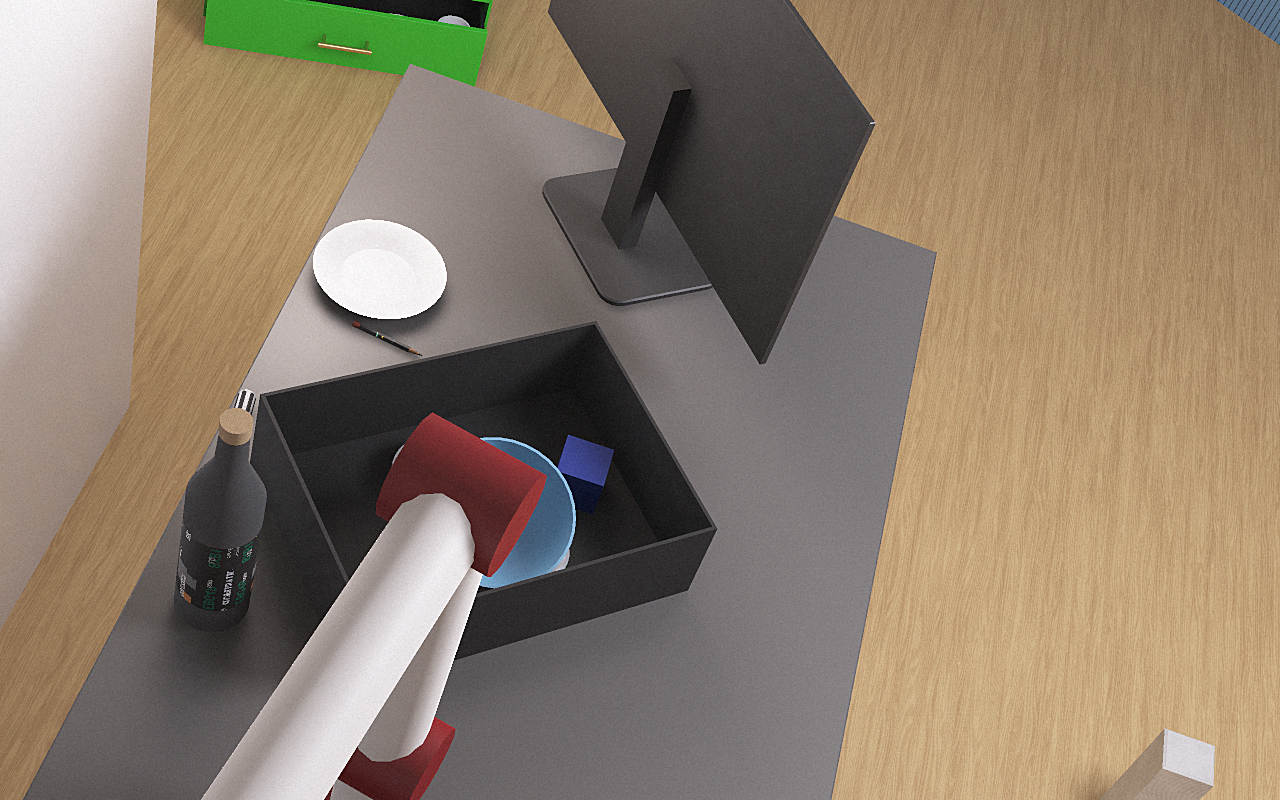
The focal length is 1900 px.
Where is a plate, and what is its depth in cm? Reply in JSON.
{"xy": [379, 269], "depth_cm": 228.7}
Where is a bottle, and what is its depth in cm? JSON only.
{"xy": [221, 532], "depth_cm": 179.4}
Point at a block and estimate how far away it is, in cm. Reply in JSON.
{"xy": [585, 471], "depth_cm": 210.2}
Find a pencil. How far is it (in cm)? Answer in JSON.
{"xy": [384, 337], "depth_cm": 221.9}
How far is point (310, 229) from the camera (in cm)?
359.8
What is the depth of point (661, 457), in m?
2.084
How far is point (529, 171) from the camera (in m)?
2.464
